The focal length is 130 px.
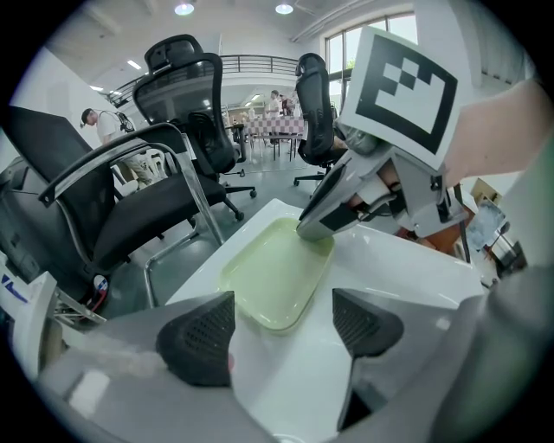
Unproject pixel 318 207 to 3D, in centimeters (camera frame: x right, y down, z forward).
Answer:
(3.3, -1.6, 11.1)

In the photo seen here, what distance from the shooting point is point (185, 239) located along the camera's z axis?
2.530 feet

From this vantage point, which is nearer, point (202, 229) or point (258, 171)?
point (202, 229)

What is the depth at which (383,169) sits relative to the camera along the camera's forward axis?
66mm

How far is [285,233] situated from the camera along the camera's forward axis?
164mm

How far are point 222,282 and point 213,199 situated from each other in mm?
316

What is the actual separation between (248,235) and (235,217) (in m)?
0.83

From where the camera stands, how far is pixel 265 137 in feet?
6.06

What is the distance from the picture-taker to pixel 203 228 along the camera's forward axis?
86.0cm

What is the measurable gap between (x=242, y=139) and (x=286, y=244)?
956 millimetres

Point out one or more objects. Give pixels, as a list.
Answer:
- pale green soap dish (275, 275)

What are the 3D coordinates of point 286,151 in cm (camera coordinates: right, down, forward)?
(13.6, -164.0, 266.9)

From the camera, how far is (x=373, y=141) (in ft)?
0.20

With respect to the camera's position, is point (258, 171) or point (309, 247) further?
point (258, 171)

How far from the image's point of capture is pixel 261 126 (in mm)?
1647

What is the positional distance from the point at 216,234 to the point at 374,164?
0.45m

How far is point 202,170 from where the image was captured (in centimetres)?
62.0
